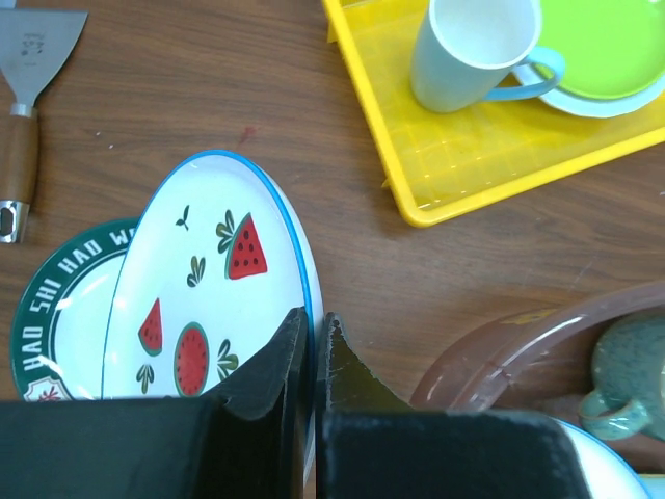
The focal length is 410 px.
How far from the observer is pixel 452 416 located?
0.109 ft

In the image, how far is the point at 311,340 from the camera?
11.0 cm

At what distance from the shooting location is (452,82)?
1.045 ft

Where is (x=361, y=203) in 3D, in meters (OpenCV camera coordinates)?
(0.020, -0.046, 0.379)

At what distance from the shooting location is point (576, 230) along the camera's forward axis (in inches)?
15.43

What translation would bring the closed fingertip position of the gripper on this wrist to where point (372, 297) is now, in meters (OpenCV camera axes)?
(0.039, 0.017, 0.225)

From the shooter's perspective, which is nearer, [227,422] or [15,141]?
[227,422]

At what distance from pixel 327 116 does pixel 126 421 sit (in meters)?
0.379

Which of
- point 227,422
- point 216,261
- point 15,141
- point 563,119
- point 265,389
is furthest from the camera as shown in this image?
point 563,119

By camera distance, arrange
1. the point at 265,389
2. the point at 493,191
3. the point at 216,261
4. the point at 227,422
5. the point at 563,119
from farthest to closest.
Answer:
1. the point at 563,119
2. the point at 493,191
3. the point at 216,261
4. the point at 265,389
5. the point at 227,422

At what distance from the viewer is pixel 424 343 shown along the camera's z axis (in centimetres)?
37.3

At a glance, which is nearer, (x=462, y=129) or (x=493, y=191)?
(x=493, y=191)

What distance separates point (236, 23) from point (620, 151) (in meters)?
0.364

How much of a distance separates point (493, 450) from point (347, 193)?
0.355 m

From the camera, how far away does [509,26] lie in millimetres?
307

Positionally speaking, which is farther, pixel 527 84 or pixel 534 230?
pixel 534 230

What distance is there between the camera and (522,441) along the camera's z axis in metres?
0.032

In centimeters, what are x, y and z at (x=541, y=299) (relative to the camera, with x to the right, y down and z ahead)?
(19.4, 4.5, 38.5)

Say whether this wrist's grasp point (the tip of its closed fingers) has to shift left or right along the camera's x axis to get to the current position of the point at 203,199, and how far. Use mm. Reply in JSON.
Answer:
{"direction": "left", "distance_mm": 61}

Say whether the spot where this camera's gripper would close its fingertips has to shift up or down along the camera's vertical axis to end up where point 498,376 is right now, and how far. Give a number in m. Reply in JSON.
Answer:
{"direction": "down", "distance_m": 0.042}

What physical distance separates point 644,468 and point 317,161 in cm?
41.9

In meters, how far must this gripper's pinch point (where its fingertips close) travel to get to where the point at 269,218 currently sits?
0.046

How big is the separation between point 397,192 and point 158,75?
25.3 cm

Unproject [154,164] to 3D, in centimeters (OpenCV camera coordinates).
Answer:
(-17.0, -8.1, 36.9)

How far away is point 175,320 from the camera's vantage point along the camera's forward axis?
0.208 m

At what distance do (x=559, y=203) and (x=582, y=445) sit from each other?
21.6cm

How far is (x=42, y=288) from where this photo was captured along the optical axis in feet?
1.070
